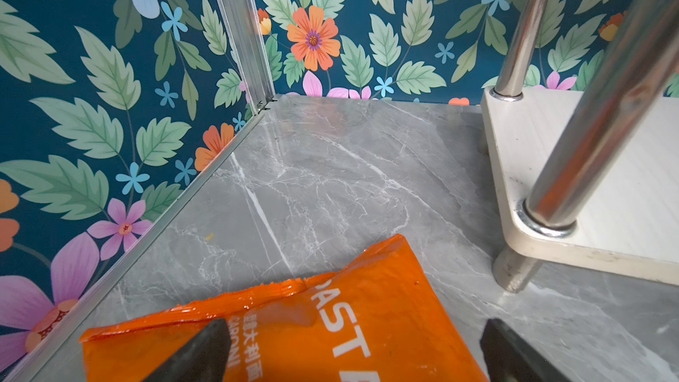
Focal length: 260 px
Q1. What is the up/down distance the TCP must travel in the tool frame to align with the orange bag @ (x=306, y=344)? Measure in cm.
A1. 2.3 cm down

Q2. Quick check: fingertips to the orange bag @ (x=306, y=344), along the approach axis, how far? Measure in cm.
A2. about 1.3 cm

Q3. What lateral offset do the fingertips have to make up to be aligned with the orange bag @ (x=306, y=344)? Measure in cm.
A3. 2.2 cm to the left

